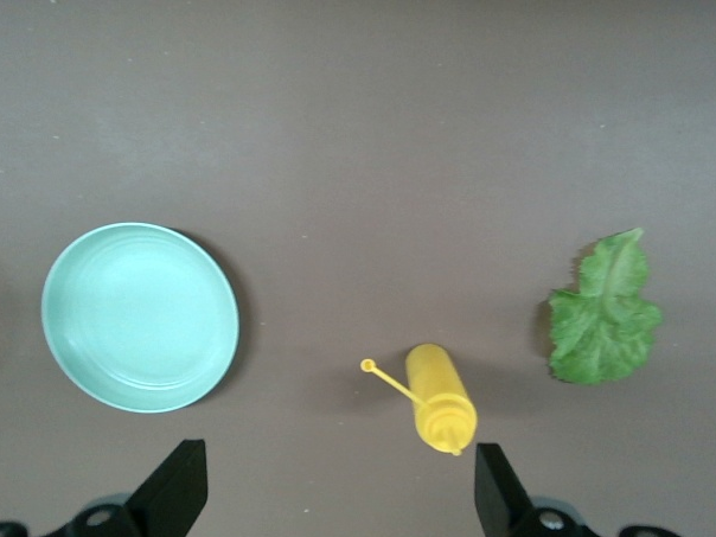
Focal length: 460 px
> Swinging the camera to the right, is the leaf lost from view later or earlier than the middle of the current shot?
later
> If the leaf were turned to face the yellow bottle located at column 445, row 409, would it be facing to the right or left in the photo?
left
> To close the sideways distance to the yellow bottle located at column 445, row 409, should the arm shift left or right as seen by the wrist camera?
right
> For someone behind the camera facing the same way, is the mint-green plate located at column 139, row 307 on their right-hand side?
no
> Zoomed in at the bottom of this image and scrolling up, which of the leaf or the yellow bottle located at column 445, row 409 comes into view first?
the yellow bottle
> A hand reaching in from which edge of the photo is more likely to knock the mint-green plate located at column 139, row 307, left or right?
left
